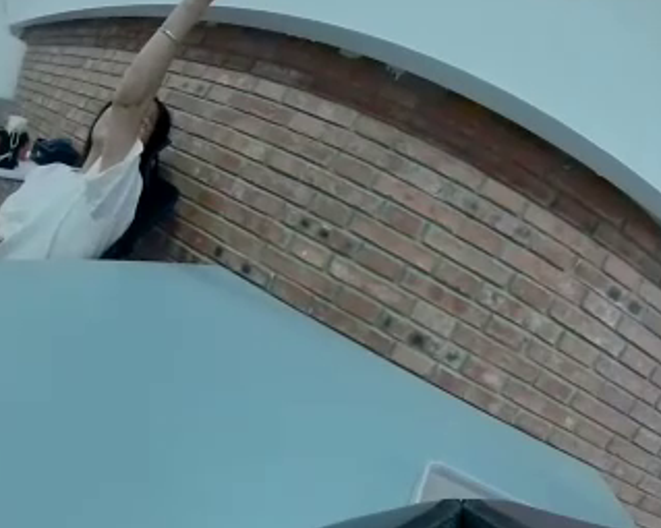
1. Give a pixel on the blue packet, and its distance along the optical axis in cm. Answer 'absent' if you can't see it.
absent
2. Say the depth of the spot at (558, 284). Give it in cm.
Approximately 62.9 cm.
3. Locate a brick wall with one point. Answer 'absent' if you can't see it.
(467, 276)
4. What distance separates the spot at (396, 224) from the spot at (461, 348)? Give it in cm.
~35.2 cm
